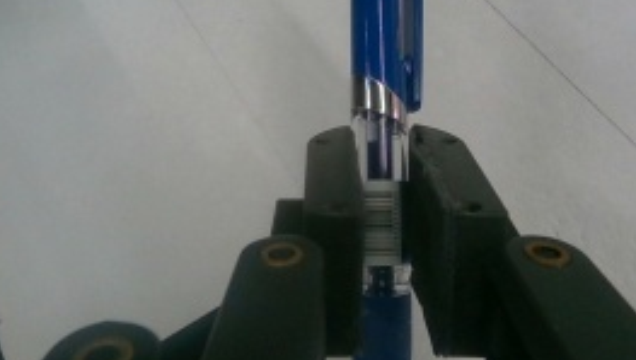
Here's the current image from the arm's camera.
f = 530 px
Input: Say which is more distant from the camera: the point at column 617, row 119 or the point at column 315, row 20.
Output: the point at column 315, row 20
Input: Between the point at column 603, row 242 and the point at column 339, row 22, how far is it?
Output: 11.3 centimetres
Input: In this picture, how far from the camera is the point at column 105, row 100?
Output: 19.8 centimetres
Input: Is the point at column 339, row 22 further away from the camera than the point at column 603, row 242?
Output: yes
